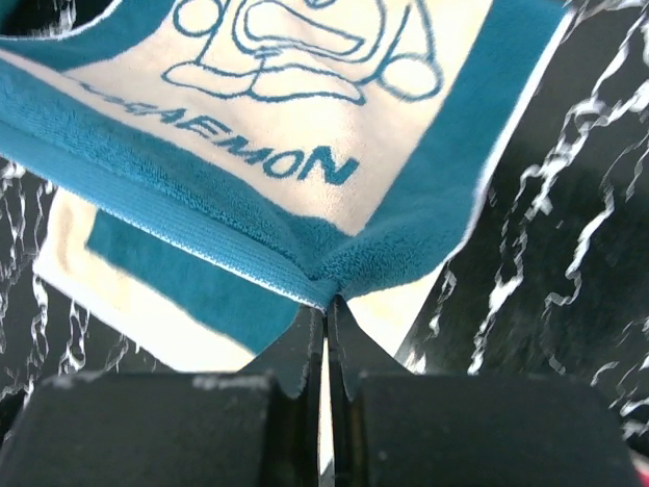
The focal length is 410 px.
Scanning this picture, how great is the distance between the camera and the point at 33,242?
0.418m

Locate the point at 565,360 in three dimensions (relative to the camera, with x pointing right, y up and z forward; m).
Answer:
(0.170, -0.083, 0.281)

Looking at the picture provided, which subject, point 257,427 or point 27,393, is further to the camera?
point 27,393

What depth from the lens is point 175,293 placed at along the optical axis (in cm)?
36.4

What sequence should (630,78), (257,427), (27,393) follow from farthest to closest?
(27,393) → (630,78) → (257,427)

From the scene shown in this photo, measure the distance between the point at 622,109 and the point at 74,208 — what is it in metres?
0.469

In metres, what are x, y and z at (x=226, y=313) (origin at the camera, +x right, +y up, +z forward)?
(-0.084, -0.060, 0.348)

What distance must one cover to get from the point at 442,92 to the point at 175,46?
0.217 meters

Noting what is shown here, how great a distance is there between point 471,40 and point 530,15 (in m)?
0.040

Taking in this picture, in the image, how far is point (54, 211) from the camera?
1.333 feet

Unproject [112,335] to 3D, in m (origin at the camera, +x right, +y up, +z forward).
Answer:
(-0.203, -0.088, 0.390)

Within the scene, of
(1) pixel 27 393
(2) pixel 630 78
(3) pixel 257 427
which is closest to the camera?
(3) pixel 257 427

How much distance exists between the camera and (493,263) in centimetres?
29.5

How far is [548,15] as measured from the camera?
272 millimetres

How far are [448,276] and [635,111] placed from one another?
16.7cm

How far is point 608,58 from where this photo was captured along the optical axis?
0.902 ft

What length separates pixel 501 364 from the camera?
0.959 feet

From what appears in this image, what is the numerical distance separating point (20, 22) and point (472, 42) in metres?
0.447

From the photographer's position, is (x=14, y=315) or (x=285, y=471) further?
(x=14, y=315)

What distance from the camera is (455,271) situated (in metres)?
0.302

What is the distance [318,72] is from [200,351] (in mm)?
252

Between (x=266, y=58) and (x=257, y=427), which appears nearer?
(x=257, y=427)

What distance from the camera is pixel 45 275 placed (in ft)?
1.350
